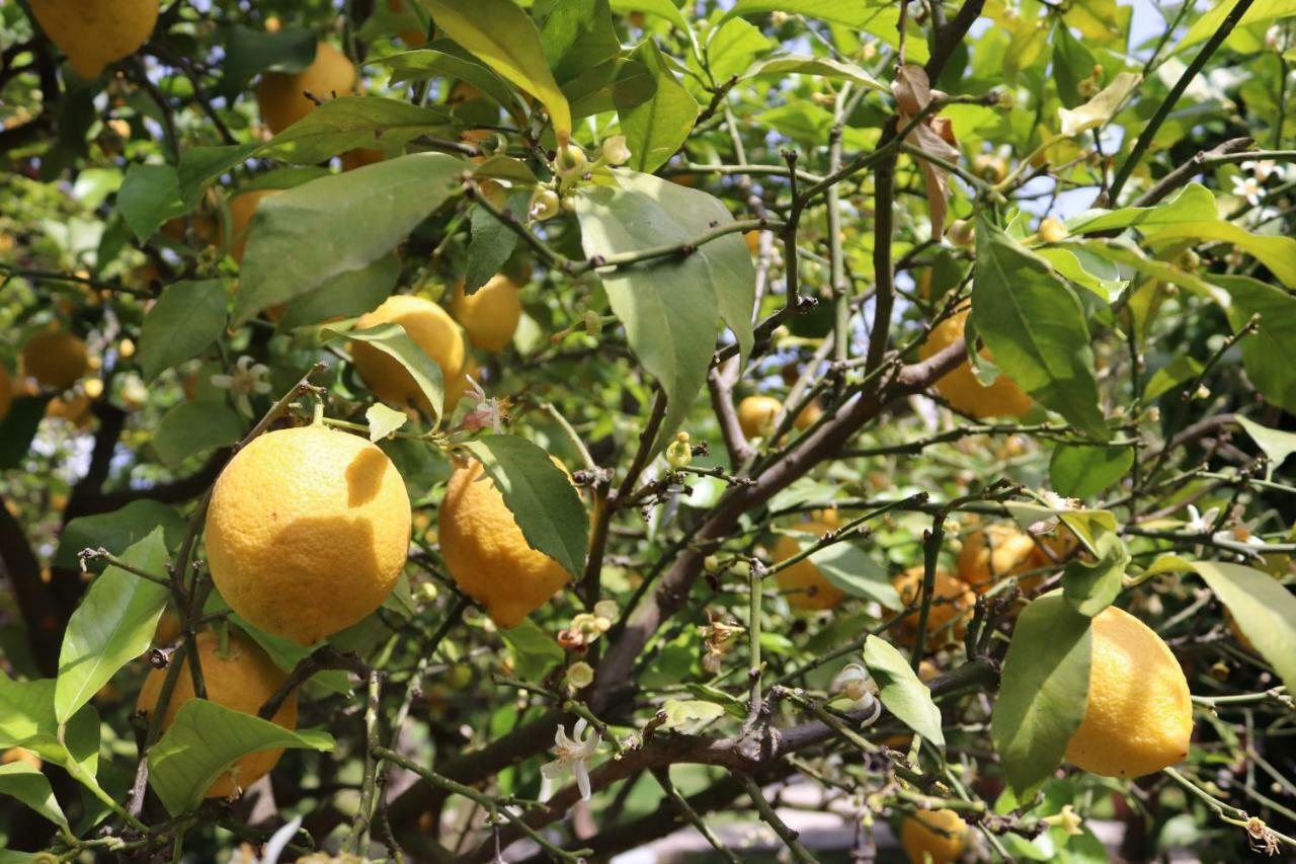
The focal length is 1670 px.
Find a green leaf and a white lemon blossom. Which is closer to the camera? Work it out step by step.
Green leaf: at (671, 283), depth ~ 53.1 cm
White lemon blossom: at (570, 759), depth ~ 63.3 cm
Depths: 53.1 < 63.3
Closer to the camera: green leaf
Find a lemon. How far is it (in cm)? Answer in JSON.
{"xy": [308, 532], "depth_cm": 58.5}
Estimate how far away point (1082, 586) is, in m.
0.57
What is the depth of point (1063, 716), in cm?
56.5
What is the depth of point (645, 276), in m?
0.53
